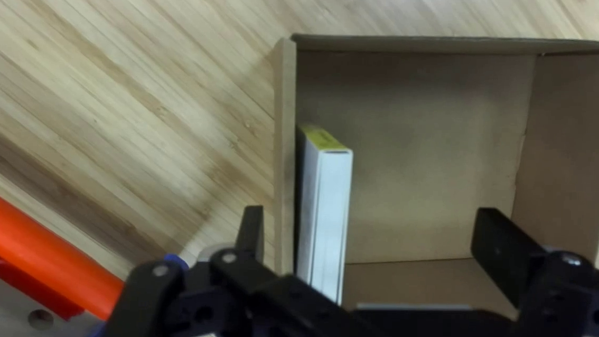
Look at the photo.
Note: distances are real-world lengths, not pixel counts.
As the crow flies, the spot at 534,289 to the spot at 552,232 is 7.2 inches.
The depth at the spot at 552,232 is 9.7 inches.
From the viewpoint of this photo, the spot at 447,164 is 10.3 inches away.
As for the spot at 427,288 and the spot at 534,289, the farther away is the spot at 427,288.
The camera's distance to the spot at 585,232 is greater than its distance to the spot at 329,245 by 2.6 inches.
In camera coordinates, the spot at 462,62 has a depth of 9.7 inches.
